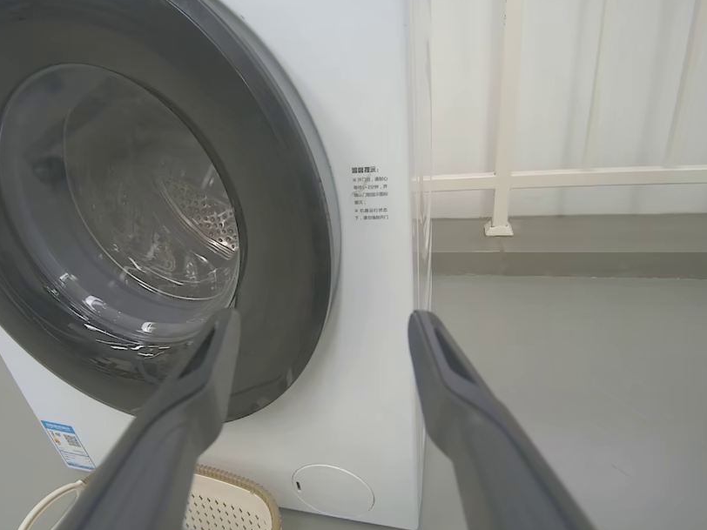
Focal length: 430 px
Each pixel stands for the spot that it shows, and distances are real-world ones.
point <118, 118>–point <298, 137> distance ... 21.5 centimetres
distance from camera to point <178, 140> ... 39.0 centimetres
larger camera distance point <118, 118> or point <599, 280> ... point <599, 280>
